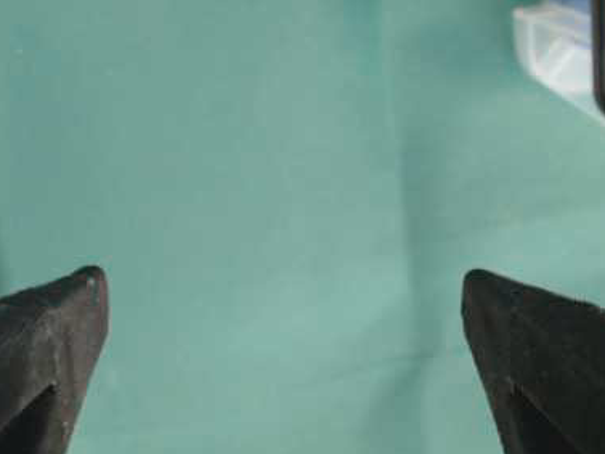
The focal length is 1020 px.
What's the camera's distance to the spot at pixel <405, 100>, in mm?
425 millimetres
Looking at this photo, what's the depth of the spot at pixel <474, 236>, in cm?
45.7 centimetres
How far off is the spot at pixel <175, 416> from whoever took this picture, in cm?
45.7 centimetres
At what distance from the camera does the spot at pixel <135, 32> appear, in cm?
39.1 centimetres
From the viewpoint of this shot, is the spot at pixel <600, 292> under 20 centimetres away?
no
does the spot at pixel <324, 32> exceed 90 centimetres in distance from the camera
no
